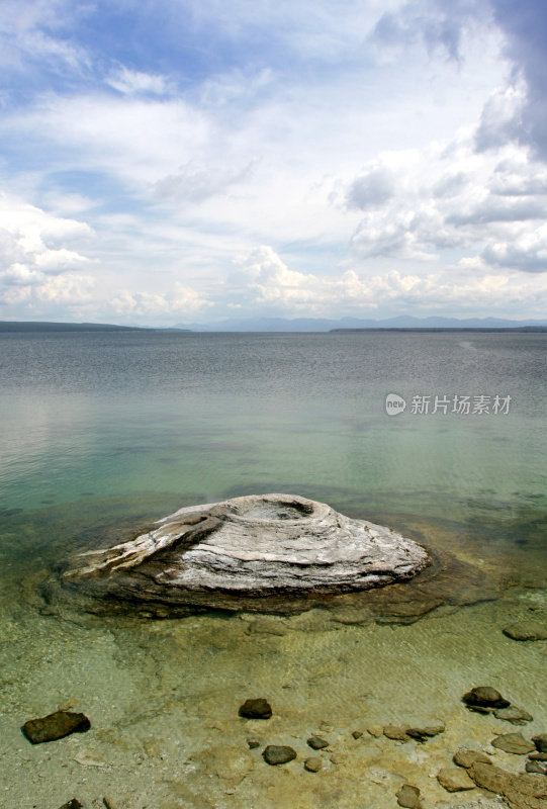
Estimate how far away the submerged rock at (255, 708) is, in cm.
602.3
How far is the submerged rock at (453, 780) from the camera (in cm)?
499.6
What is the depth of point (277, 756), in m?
5.359
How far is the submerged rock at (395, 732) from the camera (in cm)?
566.8
